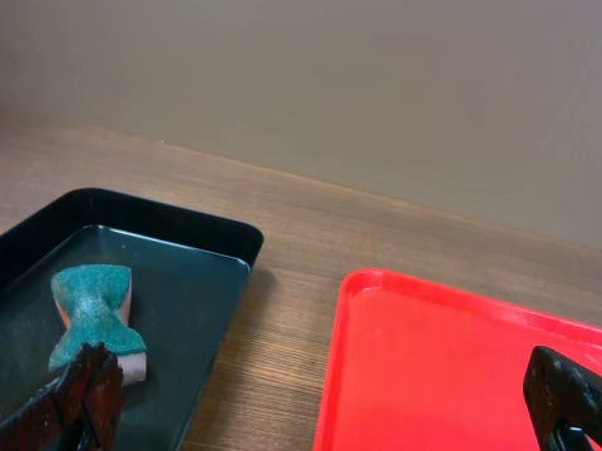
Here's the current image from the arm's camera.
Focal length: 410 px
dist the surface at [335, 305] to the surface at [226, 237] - 123 mm
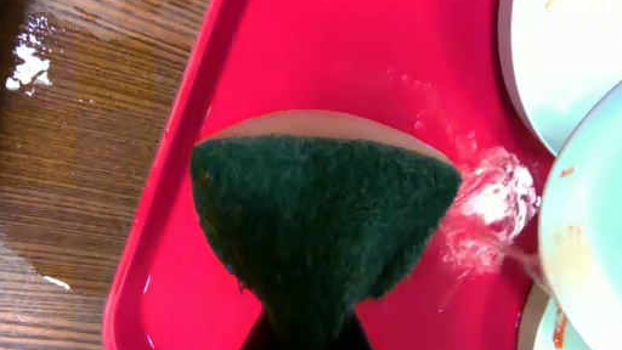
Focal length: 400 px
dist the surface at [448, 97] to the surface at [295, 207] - 156 mm
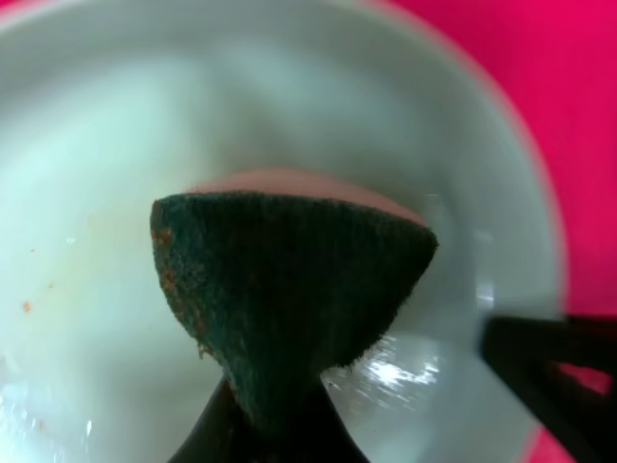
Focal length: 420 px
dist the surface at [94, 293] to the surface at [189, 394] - 34 mm
